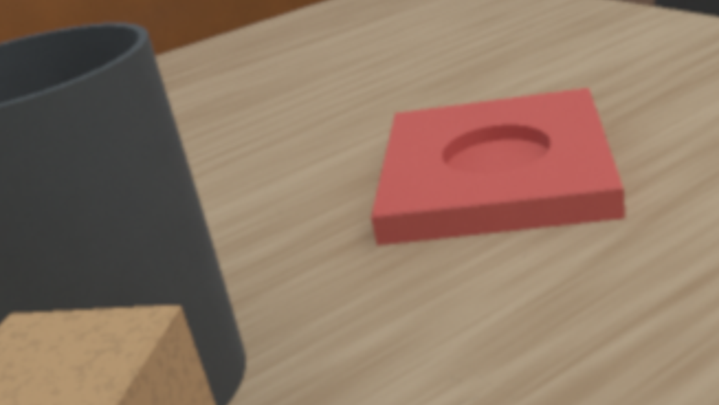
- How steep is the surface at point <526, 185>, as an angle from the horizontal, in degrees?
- 1°
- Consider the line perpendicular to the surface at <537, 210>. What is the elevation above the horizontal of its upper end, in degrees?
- 1°
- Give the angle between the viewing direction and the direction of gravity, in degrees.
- 62°
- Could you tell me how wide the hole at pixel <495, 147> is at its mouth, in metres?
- 0.033 m
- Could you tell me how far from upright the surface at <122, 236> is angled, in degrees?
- 0°
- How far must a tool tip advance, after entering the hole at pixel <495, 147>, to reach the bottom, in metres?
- 0.005 m
